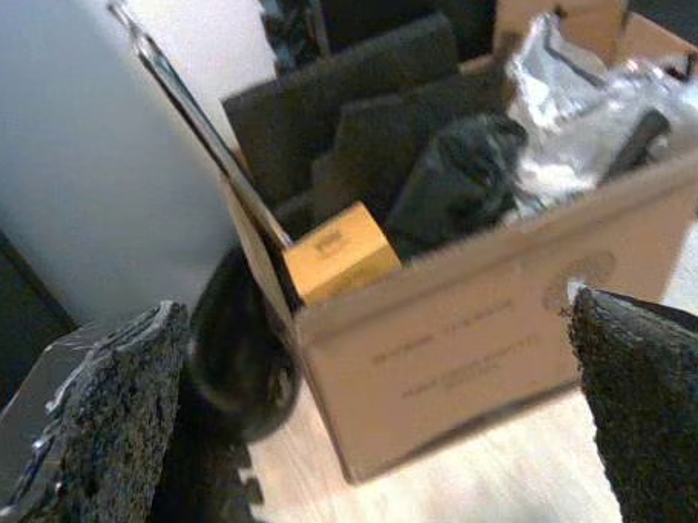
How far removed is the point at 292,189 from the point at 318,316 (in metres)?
0.181

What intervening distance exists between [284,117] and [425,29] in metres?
0.157

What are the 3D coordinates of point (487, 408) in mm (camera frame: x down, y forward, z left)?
(178, 765, -166)

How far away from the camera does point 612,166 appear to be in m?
0.582

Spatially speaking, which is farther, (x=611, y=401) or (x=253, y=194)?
(x=253, y=194)

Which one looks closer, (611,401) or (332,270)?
(611,401)

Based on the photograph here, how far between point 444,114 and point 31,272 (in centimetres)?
49.2

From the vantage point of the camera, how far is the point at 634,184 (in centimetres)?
54.4

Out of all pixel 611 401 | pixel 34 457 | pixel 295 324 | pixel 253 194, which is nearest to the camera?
pixel 34 457

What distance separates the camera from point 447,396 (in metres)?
0.707

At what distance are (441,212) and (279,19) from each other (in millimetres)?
270

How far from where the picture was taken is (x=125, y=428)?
7.9cm

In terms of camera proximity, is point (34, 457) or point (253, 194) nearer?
point (34, 457)

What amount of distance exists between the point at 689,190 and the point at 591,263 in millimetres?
112

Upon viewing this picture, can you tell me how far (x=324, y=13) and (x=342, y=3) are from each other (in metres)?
0.019

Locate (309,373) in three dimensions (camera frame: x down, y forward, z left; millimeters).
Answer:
(108, 602, 39)

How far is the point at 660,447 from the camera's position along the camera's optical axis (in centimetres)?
8.1

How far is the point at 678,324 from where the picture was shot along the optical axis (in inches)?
3.26

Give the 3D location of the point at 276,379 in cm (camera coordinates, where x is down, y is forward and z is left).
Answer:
(15.9, 83.6, 9.8)

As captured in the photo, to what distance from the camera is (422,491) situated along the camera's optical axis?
0.771 m

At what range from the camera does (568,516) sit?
0.729 meters

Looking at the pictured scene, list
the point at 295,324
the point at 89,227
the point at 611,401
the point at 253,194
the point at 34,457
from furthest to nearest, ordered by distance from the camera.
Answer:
the point at 89,227 → the point at 253,194 → the point at 295,324 → the point at 611,401 → the point at 34,457

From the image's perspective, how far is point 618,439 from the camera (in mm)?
93
